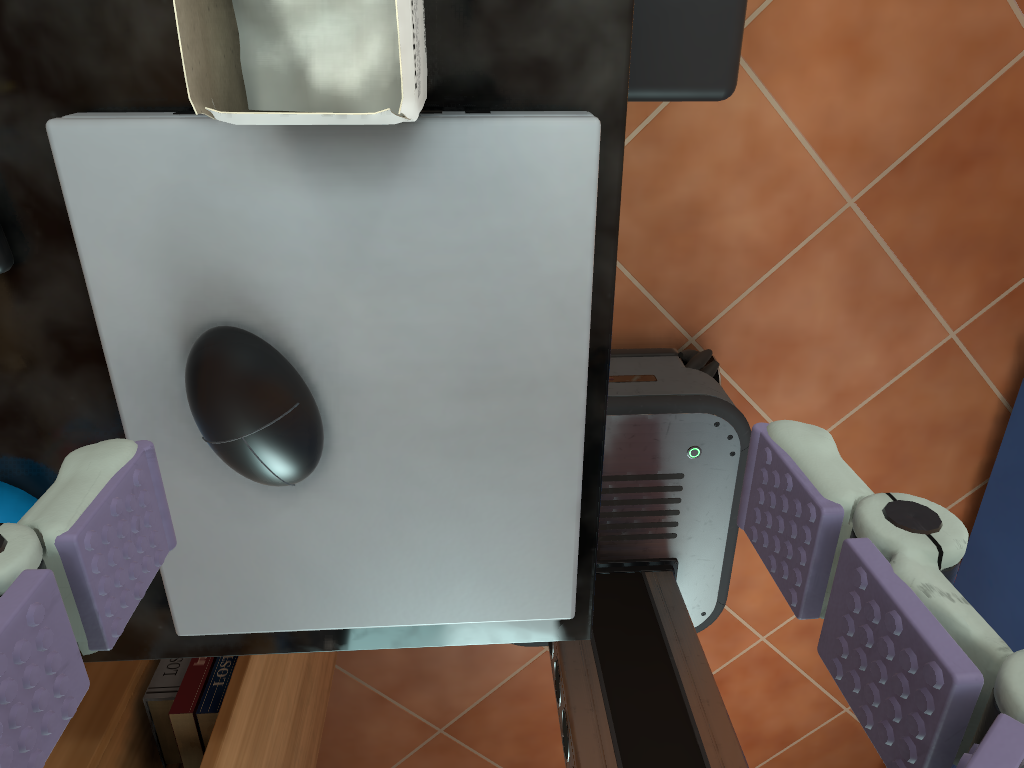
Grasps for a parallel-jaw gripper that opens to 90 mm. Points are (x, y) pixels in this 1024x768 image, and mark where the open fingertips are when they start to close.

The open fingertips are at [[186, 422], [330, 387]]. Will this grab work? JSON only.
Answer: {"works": true}

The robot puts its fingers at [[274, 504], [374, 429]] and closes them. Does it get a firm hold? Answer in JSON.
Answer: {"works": false, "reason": "slips"}

